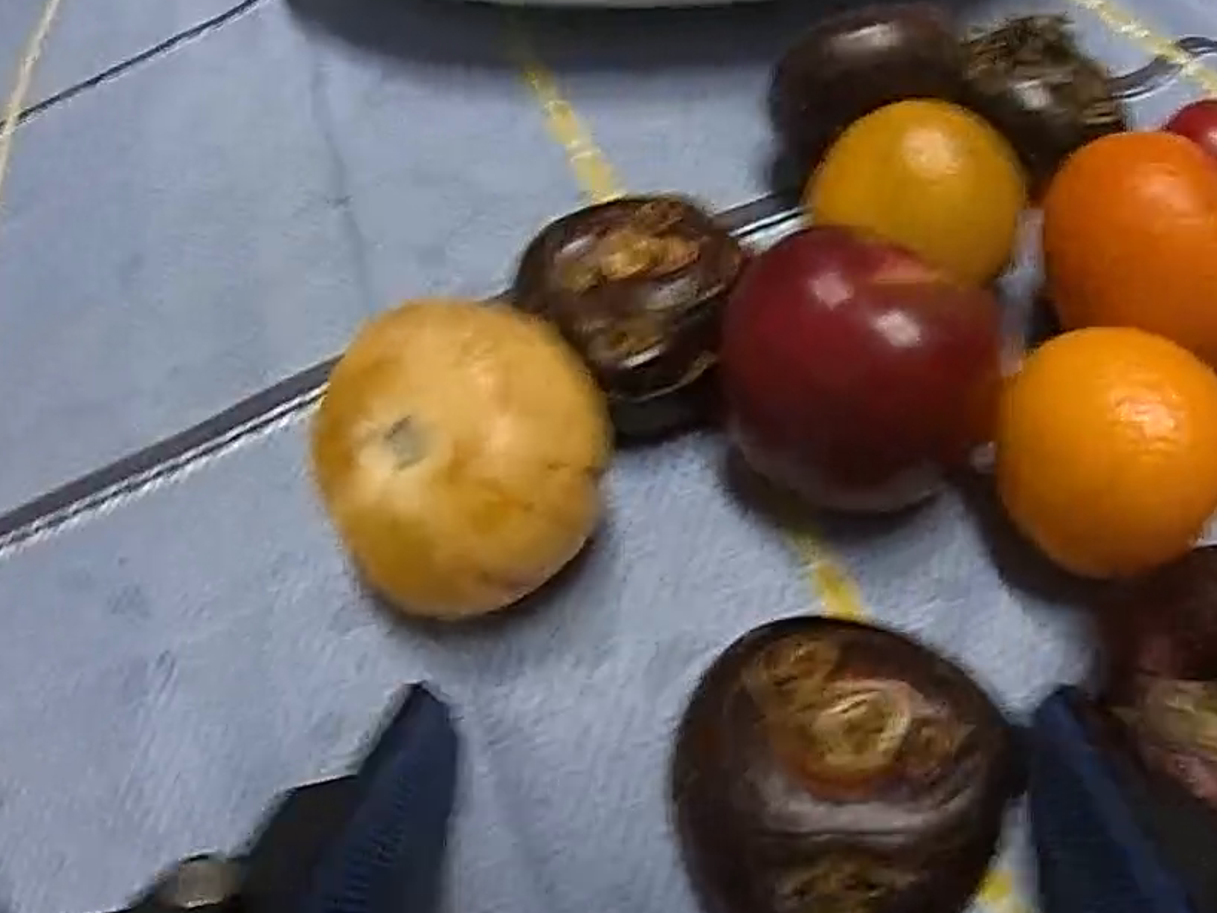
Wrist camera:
<question>Hit the red fruit at pixel (862, 366) from its left side, as seen in the image: would it move toward the picture's middle?</question>
<answer>no</answer>
<question>Of the two sideways gaps around the red fruit at pixel (862, 366), is the gap to the left border the smaller one?</question>
<answer>no</answer>
